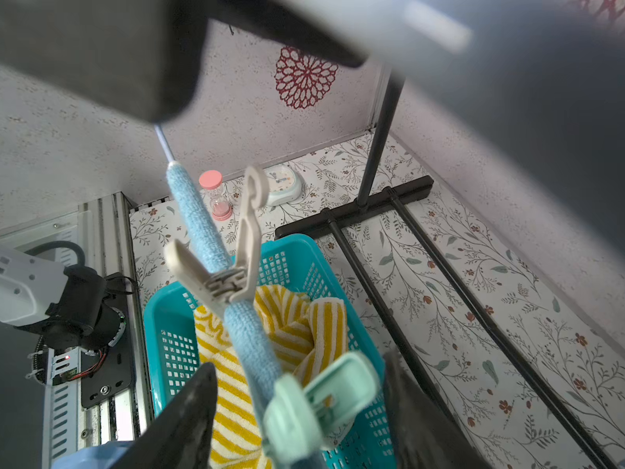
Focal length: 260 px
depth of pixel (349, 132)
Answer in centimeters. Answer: The camera is 83.4 cm from pixel (349, 132).
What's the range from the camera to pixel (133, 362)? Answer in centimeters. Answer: The depth is 41.2 cm.
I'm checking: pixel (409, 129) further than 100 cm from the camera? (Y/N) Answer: N
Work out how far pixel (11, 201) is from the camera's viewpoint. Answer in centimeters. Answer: Roughly 50.5 cm.
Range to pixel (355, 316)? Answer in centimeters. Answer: The camera is 37.6 cm from pixel (355, 316).
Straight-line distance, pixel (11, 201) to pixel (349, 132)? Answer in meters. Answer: ~0.836 m
